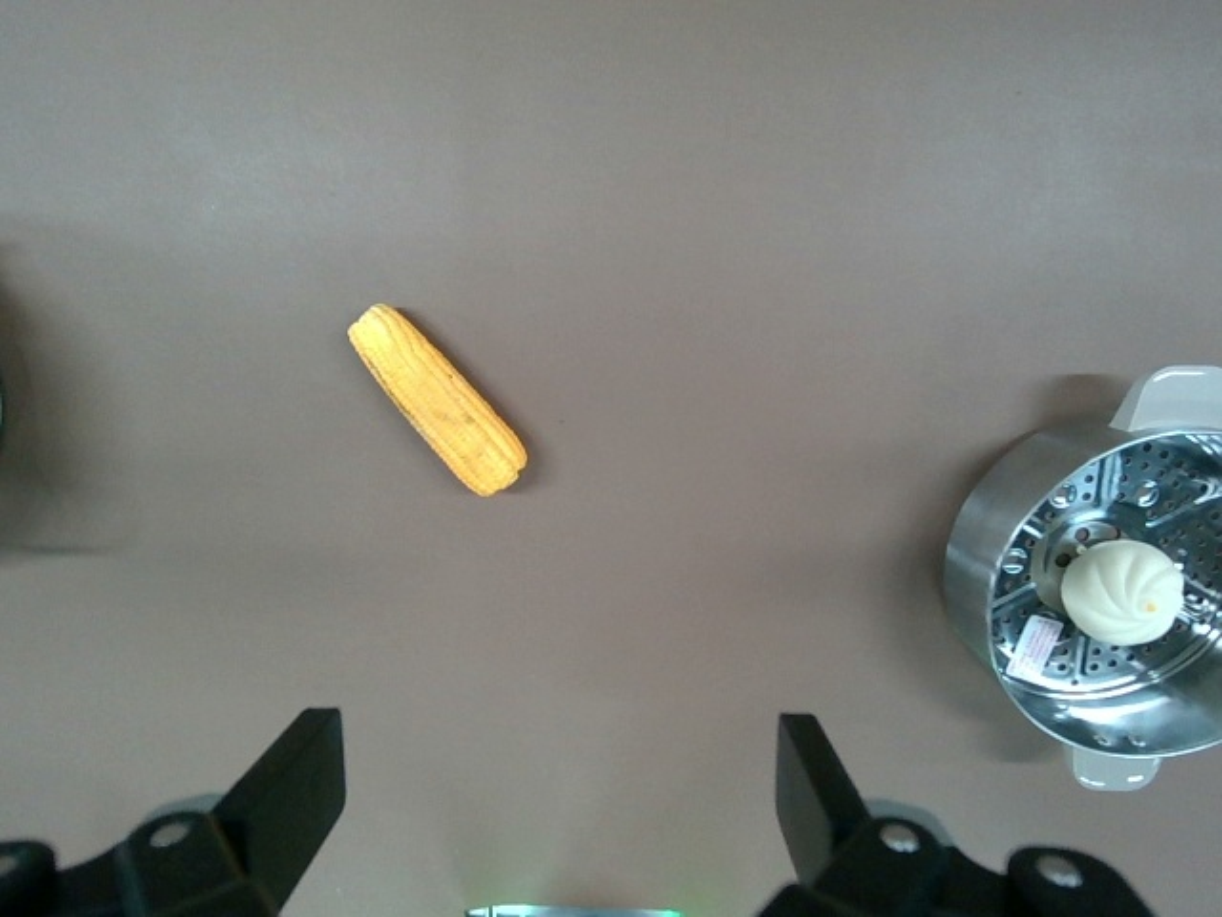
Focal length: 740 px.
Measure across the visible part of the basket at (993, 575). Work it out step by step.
Physical size: about 27.0 cm
Edges: (1082, 423), (1082, 784)
Size in pixels = 784 - 423 = 361 px
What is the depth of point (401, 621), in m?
0.591
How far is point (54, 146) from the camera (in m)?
0.515
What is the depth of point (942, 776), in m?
0.612
